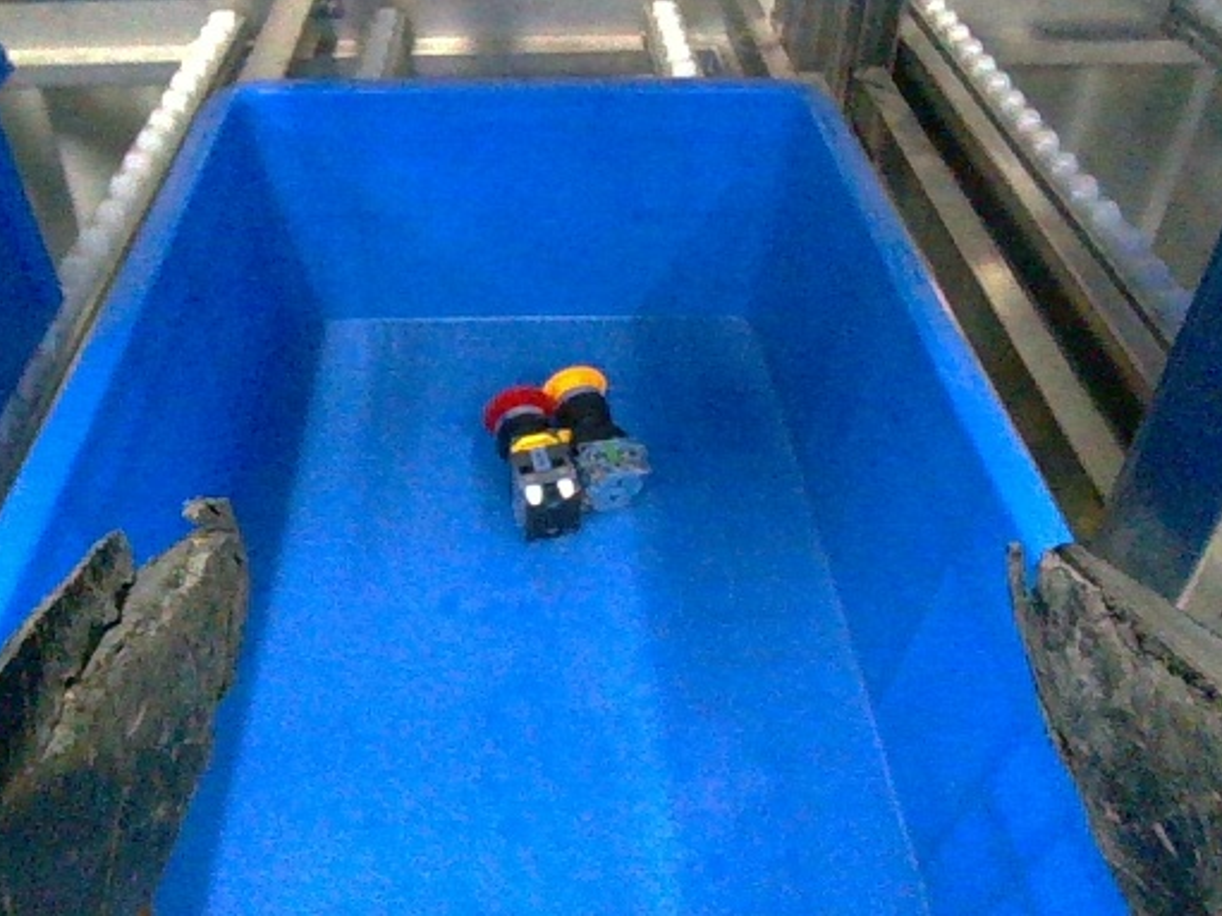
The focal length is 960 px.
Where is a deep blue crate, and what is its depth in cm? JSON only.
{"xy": [747, 694], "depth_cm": 42.7}
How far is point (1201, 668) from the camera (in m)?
0.076
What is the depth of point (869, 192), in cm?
46.3
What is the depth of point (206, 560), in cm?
9.3
